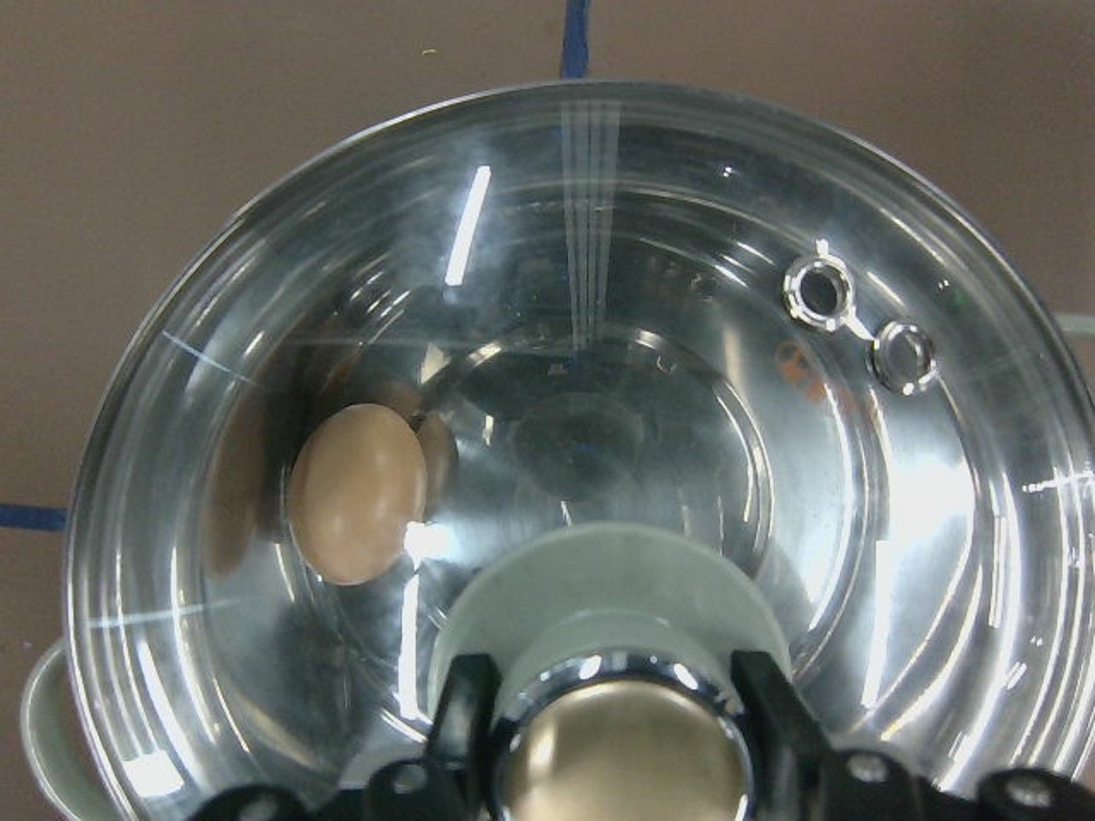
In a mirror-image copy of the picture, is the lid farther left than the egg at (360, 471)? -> Yes
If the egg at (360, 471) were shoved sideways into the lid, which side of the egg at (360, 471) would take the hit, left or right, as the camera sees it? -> Right
